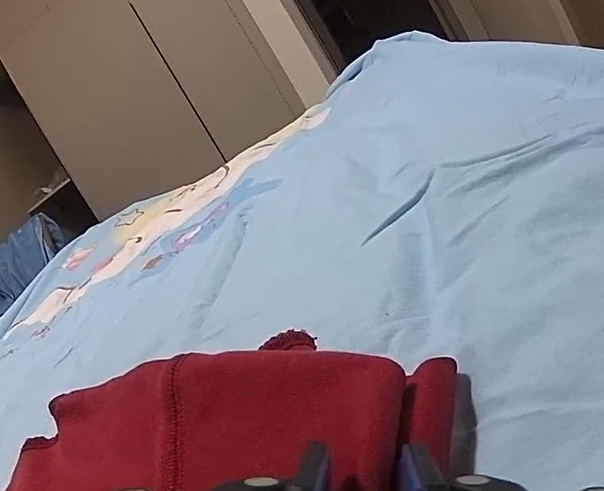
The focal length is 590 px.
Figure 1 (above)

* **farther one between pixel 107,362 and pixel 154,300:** pixel 154,300
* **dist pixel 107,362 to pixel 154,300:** 12.5 centimetres
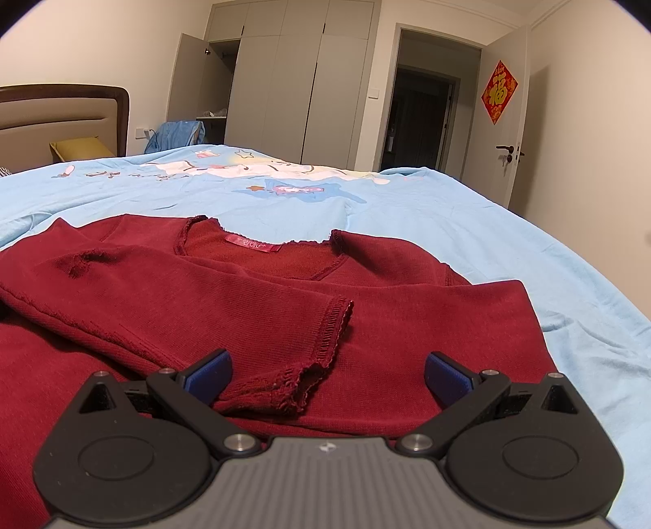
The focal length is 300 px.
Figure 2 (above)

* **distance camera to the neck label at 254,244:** 27.9 centimetres
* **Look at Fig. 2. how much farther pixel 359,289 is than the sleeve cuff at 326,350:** 5.5 centimetres
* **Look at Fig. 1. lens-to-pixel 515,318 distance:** 22.4 centimetres
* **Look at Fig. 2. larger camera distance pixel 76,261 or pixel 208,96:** pixel 208,96
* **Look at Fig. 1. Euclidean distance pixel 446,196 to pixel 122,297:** 56.0 centimetres
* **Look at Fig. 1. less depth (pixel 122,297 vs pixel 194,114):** pixel 122,297
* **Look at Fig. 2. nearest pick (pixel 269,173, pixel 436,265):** pixel 436,265
